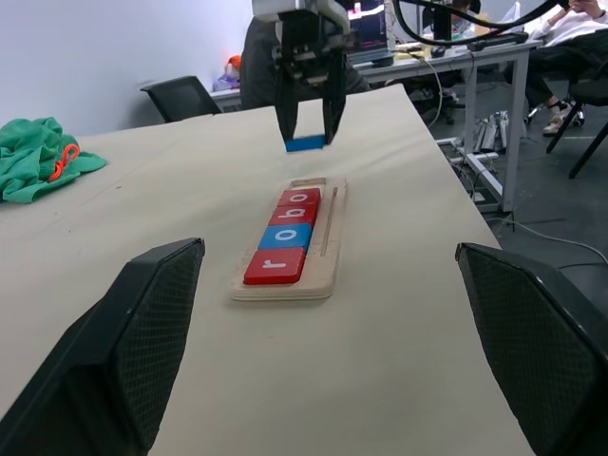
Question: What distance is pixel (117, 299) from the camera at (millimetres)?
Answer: ~65 millimetres

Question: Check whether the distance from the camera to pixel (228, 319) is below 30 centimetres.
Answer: yes

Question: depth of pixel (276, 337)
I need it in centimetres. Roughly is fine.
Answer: ~18 centimetres

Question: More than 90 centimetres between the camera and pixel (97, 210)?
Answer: no

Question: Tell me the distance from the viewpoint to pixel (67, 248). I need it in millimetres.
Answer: ~309 millimetres

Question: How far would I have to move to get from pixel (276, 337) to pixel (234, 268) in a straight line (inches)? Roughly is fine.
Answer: ~3 inches

